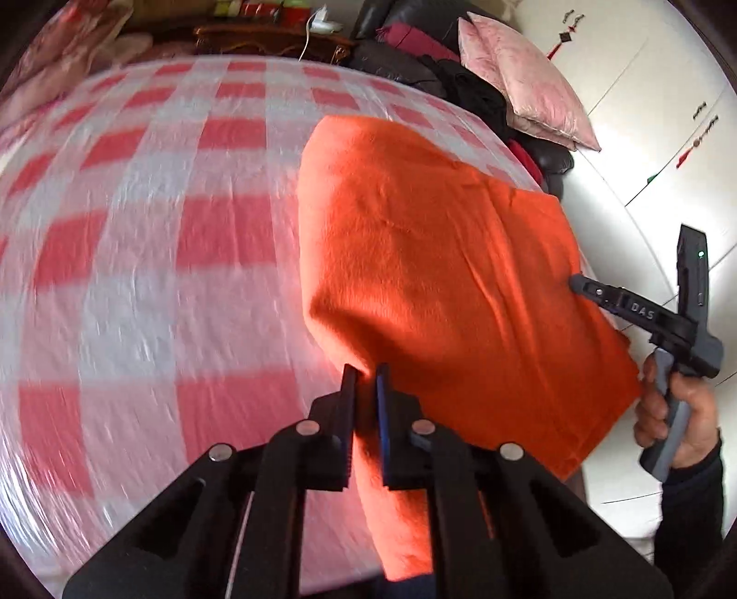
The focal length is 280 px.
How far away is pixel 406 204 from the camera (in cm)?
17.4

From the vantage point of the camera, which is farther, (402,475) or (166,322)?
(166,322)

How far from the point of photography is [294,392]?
11.9cm

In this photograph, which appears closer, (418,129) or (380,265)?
(380,265)

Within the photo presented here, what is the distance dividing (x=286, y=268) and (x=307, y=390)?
6.4cm

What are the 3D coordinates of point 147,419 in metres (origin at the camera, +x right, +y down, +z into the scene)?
(-0.093, 0.049, 0.086)

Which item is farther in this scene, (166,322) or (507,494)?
(166,322)

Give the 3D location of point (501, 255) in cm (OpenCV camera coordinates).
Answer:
(10.5, -3.8, 20.3)

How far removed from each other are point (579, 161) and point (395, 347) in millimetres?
1295

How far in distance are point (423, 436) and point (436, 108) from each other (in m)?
0.50

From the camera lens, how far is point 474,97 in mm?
628

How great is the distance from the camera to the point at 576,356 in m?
0.19

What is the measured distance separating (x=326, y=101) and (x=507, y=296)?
280mm

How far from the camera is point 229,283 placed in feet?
0.42

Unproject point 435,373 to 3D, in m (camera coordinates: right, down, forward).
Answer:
(0.035, 0.037, 0.141)

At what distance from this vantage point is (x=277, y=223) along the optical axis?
0.514ft

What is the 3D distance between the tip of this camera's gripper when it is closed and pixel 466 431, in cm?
6.3

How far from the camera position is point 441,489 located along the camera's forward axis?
5.4 cm

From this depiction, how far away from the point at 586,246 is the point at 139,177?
1.33 metres

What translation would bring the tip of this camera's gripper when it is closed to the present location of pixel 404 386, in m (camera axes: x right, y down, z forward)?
(0.019, 0.006, 0.005)

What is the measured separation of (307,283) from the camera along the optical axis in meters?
0.14

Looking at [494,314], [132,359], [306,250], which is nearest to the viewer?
[132,359]

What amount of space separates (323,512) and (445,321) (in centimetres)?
11.5

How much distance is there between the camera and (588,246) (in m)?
0.90

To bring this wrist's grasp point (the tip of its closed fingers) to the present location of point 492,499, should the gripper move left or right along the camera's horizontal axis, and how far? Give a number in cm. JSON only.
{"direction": "right", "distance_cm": 3.5}

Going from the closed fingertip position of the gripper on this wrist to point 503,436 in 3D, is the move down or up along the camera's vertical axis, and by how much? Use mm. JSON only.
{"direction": "down", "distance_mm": 44}

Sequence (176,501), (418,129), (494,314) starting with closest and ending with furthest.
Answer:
(176,501) → (494,314) → (418,129)
